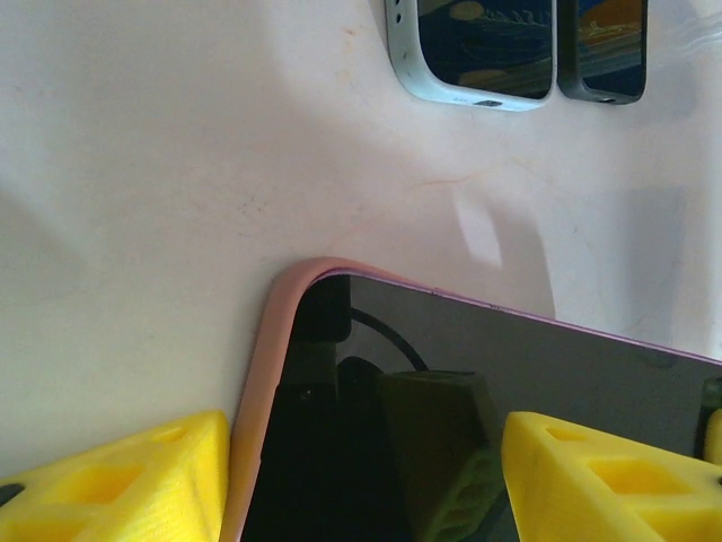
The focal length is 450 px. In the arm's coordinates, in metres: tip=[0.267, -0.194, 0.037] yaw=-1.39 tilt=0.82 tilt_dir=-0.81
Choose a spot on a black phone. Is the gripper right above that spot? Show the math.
Black phone: at (600, 33)
Where the gripper would land: (338, 422)
Error right in the image ≈ 0.136 m
Error up in the image ≈ 0.129 m
Image right, in the arm's axes = (cos(yaw), sin(yaw)) = (cos(-1.39), sin(-1.39)) = (0.180, -0.984)
Image up, in the arm's axes = (-sin(yaw), cos(yaw)) = (0.984, 0.180)
Move = error right × image right + error up × image up = 0.136 × (0.180, -0.984) + 0.129 × (0.984, 0.180) = (0.151, -0.111) m
New position = tip + move = (0.267, -0.194) + (0.151, -0.111) = (0.418, -0.305) m
Distance to move = √(0.151² + (-0.111)²) = 0.187 m
Lined up (within 0.02 m)? 0.187 ≥ 0.02, so no
